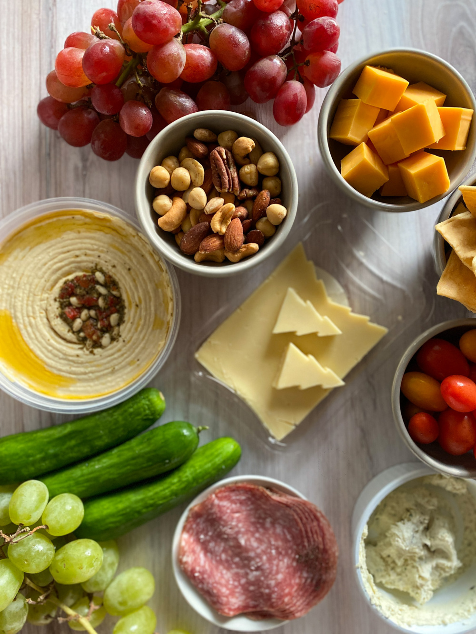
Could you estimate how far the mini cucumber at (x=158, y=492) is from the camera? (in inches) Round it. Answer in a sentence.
The distance between the lens and the mini cucumber at (x=158, y=492) is 16 inches.
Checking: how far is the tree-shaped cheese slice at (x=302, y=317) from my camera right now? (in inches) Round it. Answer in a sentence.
Along the camera's viewing axis, the tree-shaped cheese slice at (x=302, y=317) is 16 inches out.
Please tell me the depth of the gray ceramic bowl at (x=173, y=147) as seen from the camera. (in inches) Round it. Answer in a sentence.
Relative to the camera, the gray ceramic bowl at (x=173, y=147) sits at a depth of 15 inches.
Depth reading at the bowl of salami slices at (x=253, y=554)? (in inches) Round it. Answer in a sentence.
From where the picture was taken, the bowl of salami slices at (x=253, y=554) is about 16 inches away.
